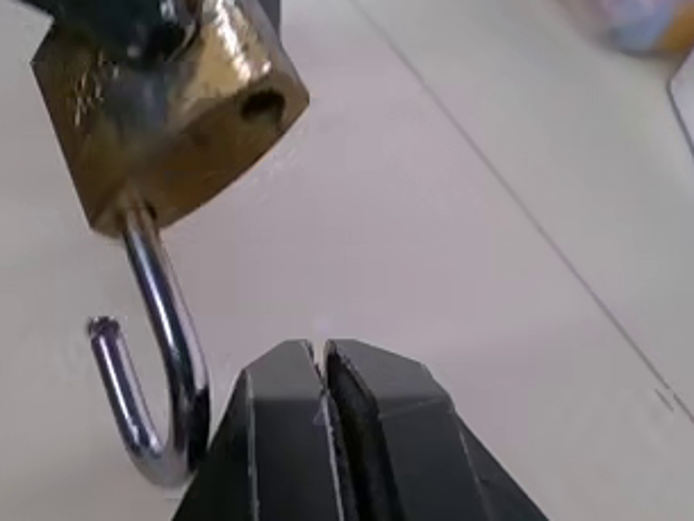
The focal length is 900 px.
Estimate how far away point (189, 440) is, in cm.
9.2
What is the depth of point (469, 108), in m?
0.34
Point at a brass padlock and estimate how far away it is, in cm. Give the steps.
Position in the image: (158, 137)
Edges: (69, 164), (260, 5)
Span in pixels = sqrt((260 - 69)**2 + (164 - 5)**2) = 249 px
True span ~ 2.9 cm
Depth = focal length * true span / span in pixels = 900 * 2.9 / 249 = 10.5 cm
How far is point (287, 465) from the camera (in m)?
0.07
